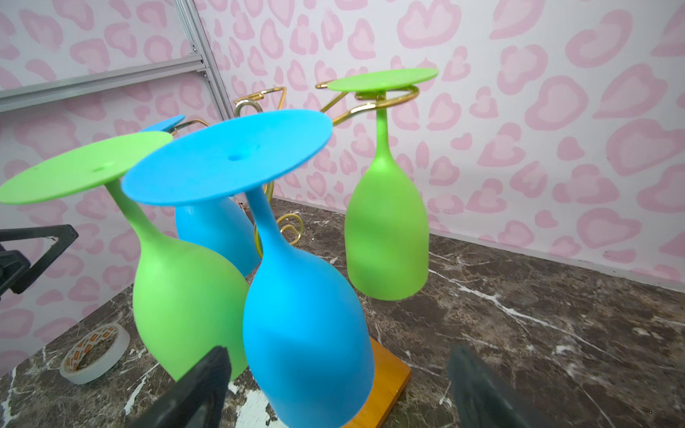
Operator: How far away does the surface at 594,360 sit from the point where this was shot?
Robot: About 0.322 metres
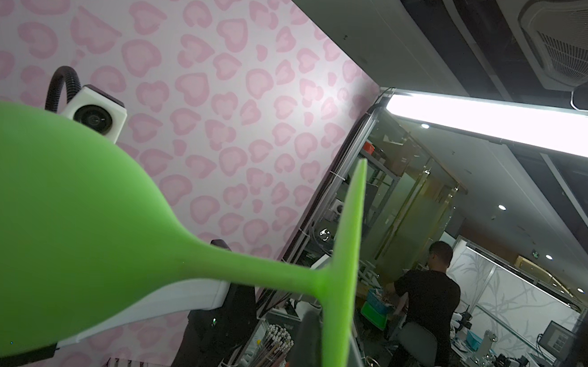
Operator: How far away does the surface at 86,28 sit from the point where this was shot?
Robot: About 0.597 metres
